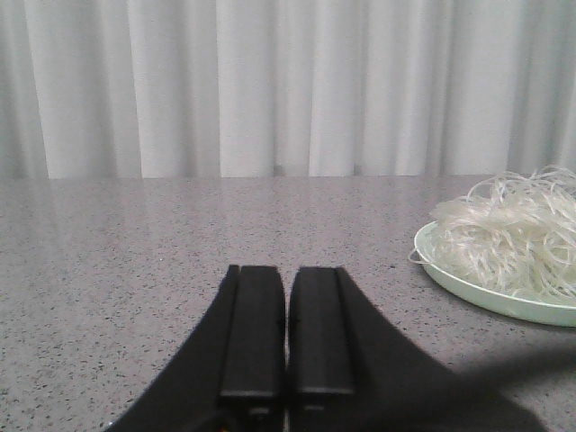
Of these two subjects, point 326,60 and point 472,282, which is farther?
point 326,60

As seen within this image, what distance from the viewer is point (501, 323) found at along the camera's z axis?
304 mm

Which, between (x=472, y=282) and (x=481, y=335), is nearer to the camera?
(x=481, y=335)

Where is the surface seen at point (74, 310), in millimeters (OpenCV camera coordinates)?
(-161, 86, 334)

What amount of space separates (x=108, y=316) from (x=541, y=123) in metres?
0.708

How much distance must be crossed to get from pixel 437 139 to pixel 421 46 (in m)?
0.160

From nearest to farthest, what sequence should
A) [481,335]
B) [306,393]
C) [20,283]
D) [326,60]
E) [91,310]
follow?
[306,393] → [481,335] → [91,310] → [20,283] → [326,60]

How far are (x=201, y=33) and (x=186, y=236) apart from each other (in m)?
0.361

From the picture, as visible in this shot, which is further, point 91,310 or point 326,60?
point 326,60

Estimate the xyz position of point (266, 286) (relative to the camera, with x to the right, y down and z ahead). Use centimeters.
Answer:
(-0.5, 2.1, 10.2)

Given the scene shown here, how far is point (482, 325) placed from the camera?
0.302 meters

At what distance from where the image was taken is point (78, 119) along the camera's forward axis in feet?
2.345

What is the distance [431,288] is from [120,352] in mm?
233

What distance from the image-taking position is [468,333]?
29.3 cm

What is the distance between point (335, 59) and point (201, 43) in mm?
210

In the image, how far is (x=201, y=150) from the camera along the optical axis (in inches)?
29.18

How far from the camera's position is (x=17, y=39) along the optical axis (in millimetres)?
678

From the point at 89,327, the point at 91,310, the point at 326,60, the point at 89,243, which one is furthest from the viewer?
the point at 326,60

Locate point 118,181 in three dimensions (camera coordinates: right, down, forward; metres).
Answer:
(-0.280, -0.024, 0.728)

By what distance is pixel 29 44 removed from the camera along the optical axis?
2.228 feet

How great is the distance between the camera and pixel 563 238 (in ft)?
1.004

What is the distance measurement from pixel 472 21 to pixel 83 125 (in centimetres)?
63.4

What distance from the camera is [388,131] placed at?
2.377 ft
